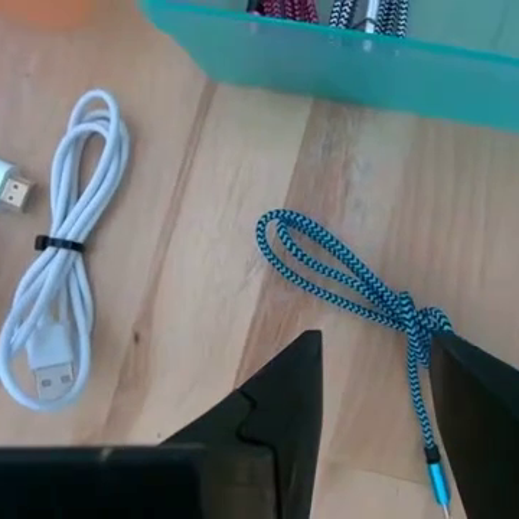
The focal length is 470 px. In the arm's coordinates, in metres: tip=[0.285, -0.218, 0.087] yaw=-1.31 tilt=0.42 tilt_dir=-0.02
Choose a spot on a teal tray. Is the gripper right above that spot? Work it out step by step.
Teal tray: pixel (515, 78)
Going straight down, the gripper lands at: (330, 319)
Gap right in the image ≈ 0.055 m
Gap up in the image ≈ 0.081 m
Image right, in the arm's axes = (cos(yaw), sin(yaw)) = (cos(-1.31), sin(-1.31)) = (0.258, -0.966)
Image up, in the arm's axes = (-sin(yaw), cos(yaw)) = (0.966, 0.258)
Move = gap right · image right + gap up · image up = 0.055 · (0.258, -0.966) + 0.081 · (0.966, 0.258) = (0.092, -0.032) m
Goal = tip + move = (0.285, -0.218) + (0.092, -0.032) = (0.377, -0.250) m
Length of the move = √(0.092² + (-0.032)²) = 0.097 m
Lined up (within 0.02 m)? 0.097 ≥ 0.02, so no
